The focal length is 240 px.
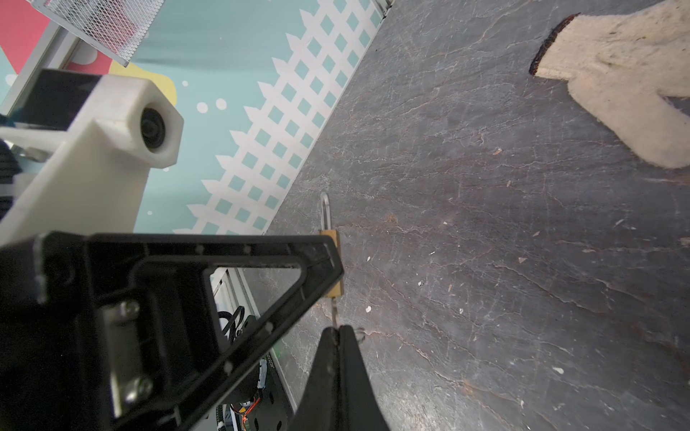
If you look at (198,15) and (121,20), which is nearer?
(121,20)

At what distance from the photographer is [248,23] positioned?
0.502m

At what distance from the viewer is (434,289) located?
250 mm

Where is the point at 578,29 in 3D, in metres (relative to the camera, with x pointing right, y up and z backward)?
(0.241, 0.167, -0.243)

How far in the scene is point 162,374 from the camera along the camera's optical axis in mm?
74

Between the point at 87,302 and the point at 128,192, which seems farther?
the point at 128,192

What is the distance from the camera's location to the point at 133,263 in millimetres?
77

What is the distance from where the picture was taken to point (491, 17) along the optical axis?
34.3cm

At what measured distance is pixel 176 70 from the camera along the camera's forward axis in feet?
1.512

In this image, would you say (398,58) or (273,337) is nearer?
(273,337)

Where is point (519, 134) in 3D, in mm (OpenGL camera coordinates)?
(189, 71, -253)

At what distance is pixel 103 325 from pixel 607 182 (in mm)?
309

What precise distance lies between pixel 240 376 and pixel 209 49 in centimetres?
57.4

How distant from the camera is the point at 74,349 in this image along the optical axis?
0.065 m

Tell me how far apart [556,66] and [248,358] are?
35.1 cm

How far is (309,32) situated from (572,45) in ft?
1.659

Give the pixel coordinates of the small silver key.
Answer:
(333, 311)

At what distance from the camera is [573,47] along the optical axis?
0.241 meters
